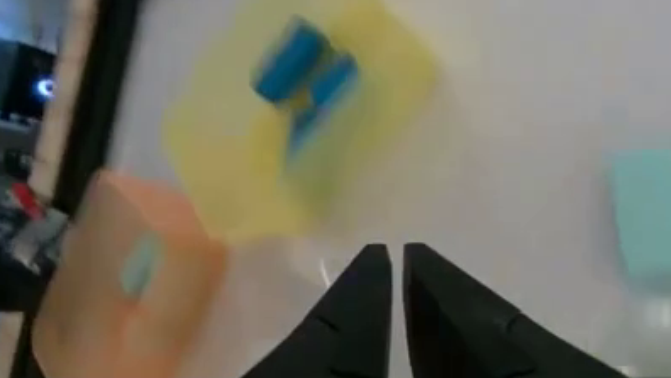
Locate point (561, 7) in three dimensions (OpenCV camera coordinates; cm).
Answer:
(12.7, -10.2, 30.3)

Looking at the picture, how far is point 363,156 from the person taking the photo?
1.251ft

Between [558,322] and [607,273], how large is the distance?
0.118ft

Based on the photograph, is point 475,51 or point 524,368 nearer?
point 524,368

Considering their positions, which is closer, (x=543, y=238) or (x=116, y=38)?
(x=543, y=238)

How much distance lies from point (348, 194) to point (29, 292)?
1.280 ft

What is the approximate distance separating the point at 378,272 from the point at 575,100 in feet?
0.80

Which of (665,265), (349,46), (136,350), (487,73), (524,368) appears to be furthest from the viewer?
(136,350)

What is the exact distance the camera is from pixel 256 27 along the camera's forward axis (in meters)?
0.41

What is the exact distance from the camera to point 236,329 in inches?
17.33

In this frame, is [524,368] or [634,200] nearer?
[524,368]

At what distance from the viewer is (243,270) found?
444 mm

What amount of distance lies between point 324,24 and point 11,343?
0.55 metres

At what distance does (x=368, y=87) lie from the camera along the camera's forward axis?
333 millimetres

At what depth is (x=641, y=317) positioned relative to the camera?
0.848 feet

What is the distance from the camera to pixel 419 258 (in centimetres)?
10.1

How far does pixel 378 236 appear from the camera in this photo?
0.36 meters

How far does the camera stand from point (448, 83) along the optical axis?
0.34m

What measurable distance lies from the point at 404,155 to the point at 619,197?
138mm

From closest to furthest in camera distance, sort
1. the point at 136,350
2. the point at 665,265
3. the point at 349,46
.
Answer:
the point at 665,265 < the point at 349,46 < the point at 136,350

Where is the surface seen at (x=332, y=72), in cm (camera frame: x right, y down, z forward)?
(-0.1, -8.1, 38.0)

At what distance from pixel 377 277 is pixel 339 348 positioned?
2.4 centimetres

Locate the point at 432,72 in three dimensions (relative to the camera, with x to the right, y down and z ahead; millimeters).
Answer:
(63, -76, 353)
